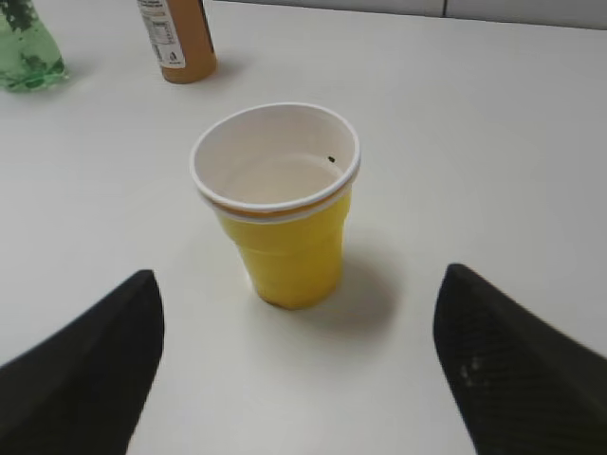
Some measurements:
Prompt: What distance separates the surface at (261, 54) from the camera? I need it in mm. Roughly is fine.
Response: 423

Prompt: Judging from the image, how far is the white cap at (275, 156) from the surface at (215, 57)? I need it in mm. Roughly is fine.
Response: 222

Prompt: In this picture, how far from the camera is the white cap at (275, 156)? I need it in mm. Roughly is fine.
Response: 226

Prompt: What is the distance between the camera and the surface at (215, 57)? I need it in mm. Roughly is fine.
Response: 409

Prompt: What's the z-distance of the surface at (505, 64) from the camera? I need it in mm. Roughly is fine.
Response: 368

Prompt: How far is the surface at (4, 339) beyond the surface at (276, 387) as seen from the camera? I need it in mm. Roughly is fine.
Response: 32

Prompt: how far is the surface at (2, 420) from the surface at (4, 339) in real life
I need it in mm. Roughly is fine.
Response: 215

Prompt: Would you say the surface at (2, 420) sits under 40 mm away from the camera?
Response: nope

